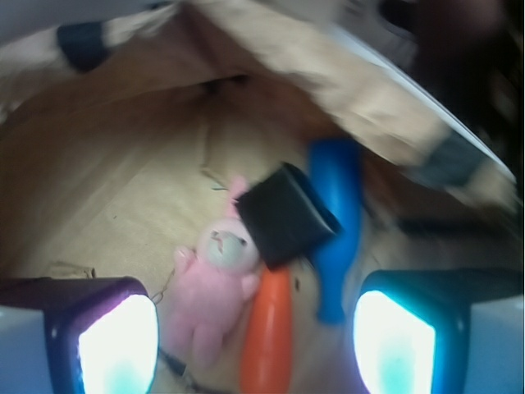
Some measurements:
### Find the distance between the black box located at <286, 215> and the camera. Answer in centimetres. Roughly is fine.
14 cm

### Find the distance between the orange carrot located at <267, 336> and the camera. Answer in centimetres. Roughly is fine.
15 cm

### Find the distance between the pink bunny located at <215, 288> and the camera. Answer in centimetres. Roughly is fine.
14 cm

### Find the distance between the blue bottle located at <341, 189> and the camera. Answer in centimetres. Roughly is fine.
16 cm

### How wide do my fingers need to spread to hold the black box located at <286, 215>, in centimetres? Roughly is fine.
4 cm

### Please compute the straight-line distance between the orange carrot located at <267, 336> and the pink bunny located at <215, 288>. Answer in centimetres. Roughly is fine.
4 cm

